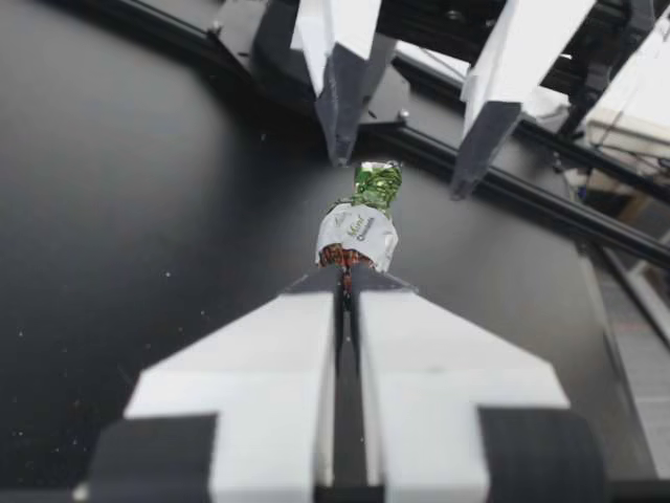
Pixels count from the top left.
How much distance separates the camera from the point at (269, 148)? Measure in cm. Estimated at 54.1 centimetres.
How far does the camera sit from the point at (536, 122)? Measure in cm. It's roughly 80.2 centimetres from the lens.
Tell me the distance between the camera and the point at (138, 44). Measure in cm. Approximately 57.0 centimetres.
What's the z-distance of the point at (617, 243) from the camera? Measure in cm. It's 67.9 centimetres away.
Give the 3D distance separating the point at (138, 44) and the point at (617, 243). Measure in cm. 49.4 centimetres or so.
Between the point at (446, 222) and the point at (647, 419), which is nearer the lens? Closer: the point at (647, 419)
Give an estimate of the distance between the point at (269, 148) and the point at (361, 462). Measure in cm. roughly 27.6 centimetres
